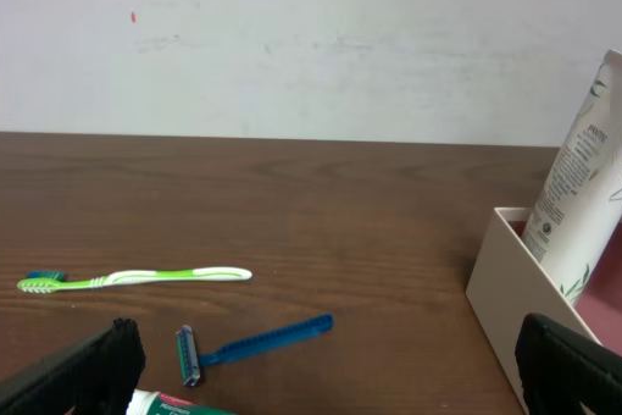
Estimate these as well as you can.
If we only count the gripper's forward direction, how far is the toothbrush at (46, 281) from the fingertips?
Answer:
7.6 in
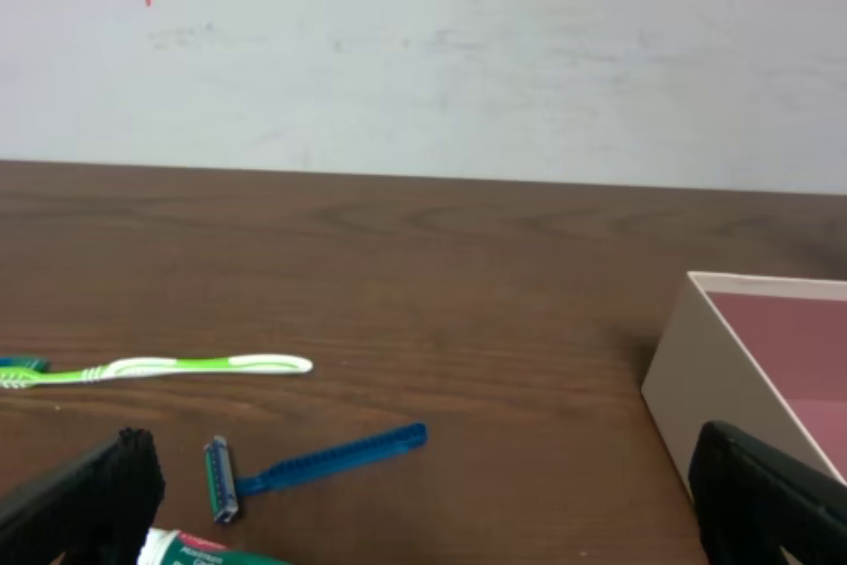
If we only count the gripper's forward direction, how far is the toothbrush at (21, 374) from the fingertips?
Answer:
7.5 in
